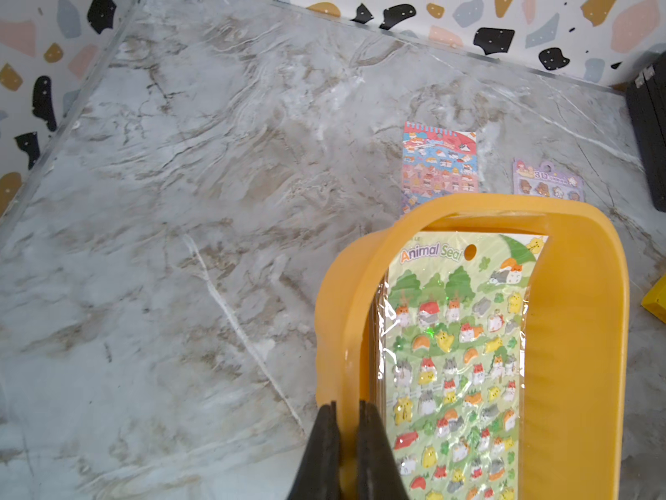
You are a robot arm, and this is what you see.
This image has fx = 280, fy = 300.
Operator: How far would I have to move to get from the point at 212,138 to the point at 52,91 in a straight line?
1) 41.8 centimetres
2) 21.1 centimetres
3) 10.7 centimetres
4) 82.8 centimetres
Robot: 2
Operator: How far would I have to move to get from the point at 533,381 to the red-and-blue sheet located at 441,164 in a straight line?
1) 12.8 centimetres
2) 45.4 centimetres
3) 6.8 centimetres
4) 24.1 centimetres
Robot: 4
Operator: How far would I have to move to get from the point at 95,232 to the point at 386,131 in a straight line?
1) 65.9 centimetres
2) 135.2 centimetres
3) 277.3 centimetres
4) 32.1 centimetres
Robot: 4
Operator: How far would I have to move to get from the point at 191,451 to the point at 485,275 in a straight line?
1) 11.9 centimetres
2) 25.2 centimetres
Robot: 2
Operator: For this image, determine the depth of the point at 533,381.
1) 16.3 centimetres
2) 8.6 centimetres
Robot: 1
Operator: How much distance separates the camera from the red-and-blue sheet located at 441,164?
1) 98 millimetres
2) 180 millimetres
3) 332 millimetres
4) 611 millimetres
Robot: 3
